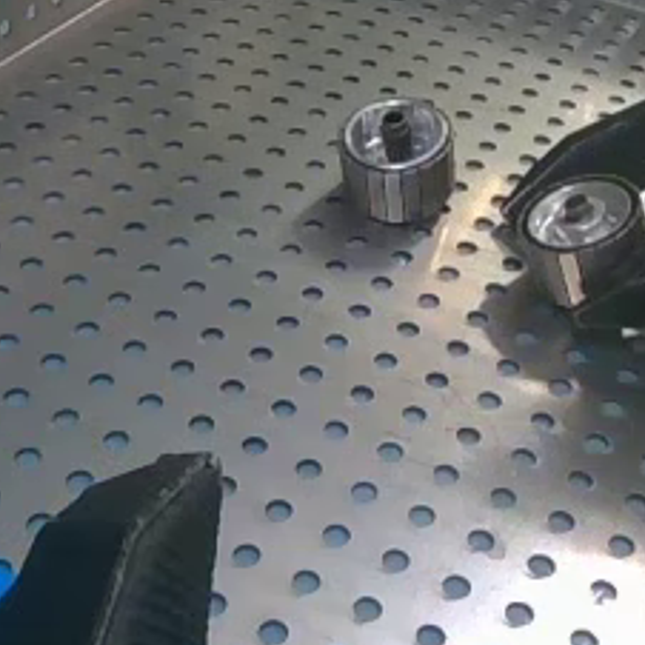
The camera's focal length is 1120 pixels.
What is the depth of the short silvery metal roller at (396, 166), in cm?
32.9
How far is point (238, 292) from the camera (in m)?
0.312
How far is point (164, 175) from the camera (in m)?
0.349
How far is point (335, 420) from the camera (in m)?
0.280
